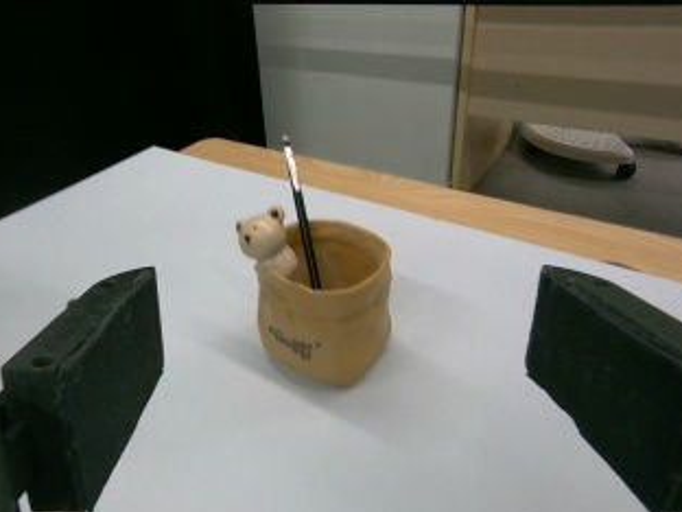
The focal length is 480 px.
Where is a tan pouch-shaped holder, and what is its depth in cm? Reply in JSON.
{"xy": [324, 327], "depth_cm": 25.8}
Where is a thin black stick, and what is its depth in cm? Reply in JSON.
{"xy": [309, 241], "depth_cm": 28.5}
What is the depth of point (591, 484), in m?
0.226
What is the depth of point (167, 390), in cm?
29.8
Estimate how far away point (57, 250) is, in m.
0.447
